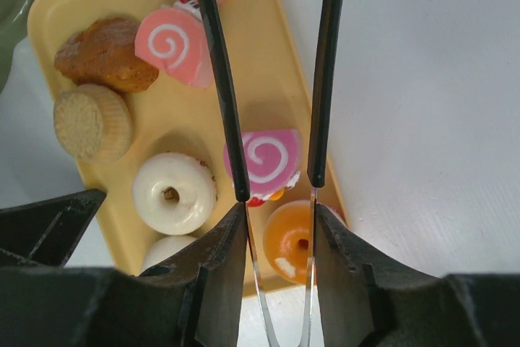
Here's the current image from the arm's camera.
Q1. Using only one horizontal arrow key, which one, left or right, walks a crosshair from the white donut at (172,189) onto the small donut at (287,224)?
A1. right

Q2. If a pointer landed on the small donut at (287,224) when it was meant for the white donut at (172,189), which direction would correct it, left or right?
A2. left

